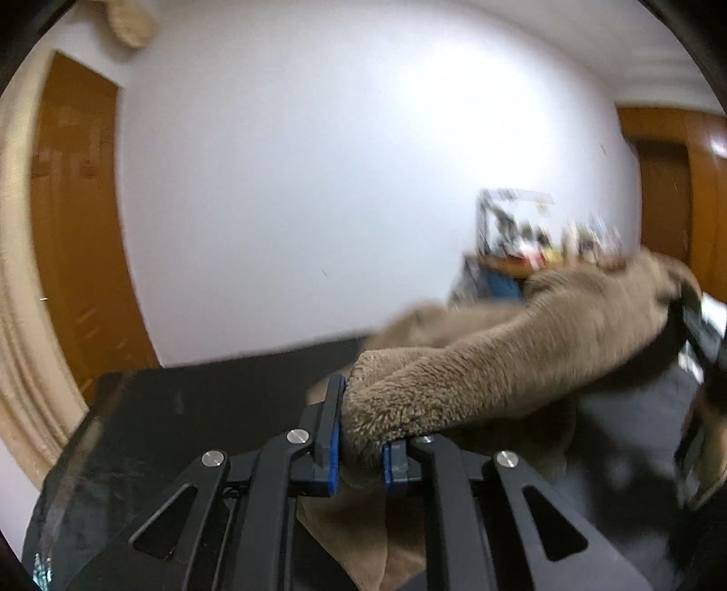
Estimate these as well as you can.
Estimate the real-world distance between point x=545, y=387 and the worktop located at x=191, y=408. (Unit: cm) About 54.2 cm, straight-line.
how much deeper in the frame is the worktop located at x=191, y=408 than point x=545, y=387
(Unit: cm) It's 33.7 cm deeper.
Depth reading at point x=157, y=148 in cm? Close to 109.2 cm.
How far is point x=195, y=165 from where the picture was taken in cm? Somewhere near 121.7 cm.
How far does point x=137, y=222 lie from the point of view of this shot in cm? Maybe 119.8 cm.
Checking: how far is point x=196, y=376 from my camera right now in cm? It's about 52.5 cm away.
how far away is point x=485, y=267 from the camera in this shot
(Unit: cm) 178.2 cm.
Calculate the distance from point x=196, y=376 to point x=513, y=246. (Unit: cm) Estimated: 217.5 cm.
